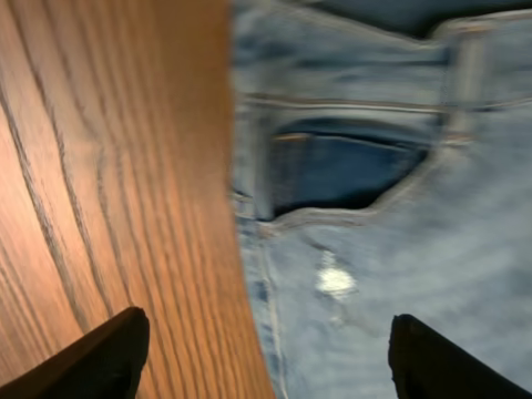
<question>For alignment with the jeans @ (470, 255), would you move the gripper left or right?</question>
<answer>Right.</answer>
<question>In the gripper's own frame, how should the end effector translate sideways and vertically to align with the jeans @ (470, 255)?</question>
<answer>Right by 11.9 centimeters, down by 5.2 centimeters.</answer>
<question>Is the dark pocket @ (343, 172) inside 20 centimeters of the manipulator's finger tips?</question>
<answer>Yes.</answer>
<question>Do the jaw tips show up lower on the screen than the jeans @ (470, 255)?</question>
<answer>Yes.</answer>
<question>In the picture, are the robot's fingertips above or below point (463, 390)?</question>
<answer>Above.</answer>
